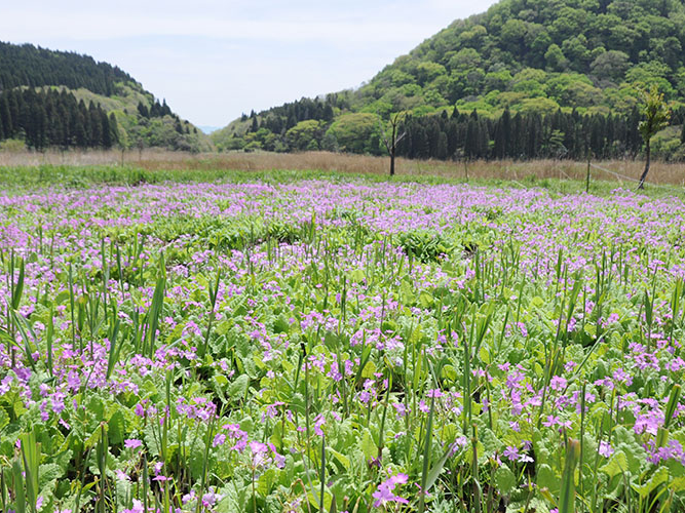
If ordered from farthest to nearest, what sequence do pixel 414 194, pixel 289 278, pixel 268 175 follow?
pixel 268 175
pixel 414 194
pixel 289 278

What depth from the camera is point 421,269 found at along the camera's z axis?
4.83 m

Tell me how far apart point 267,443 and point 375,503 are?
0.55 metres

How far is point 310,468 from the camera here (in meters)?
1.77

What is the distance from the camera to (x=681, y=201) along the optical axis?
12.7m

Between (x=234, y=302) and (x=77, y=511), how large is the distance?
2.09m

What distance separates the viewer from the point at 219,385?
2.45 meters

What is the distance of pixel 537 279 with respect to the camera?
460 centimetres

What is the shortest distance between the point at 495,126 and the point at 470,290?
247 ft

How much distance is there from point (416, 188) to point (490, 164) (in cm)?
1803

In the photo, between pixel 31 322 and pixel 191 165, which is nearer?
pixel 31 322

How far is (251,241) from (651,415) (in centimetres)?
503

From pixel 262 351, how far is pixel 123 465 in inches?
51.1

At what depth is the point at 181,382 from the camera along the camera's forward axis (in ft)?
8.46

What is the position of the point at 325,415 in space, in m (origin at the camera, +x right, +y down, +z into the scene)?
(-0.08, 0.71, 2.03)

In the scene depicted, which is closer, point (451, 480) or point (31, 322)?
point (451, 480)

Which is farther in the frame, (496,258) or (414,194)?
(414,194)

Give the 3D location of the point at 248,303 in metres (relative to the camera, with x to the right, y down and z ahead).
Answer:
(-0.74, 0.37, 3.51)

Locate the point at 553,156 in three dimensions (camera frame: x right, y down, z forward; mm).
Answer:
(28942, -13796, 63522)

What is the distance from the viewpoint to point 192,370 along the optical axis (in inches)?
98.8

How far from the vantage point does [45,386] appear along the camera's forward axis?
77.8 inches

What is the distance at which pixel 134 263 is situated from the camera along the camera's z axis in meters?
4.53

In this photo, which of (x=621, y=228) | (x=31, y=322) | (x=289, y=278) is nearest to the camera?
(x=31, y=322)
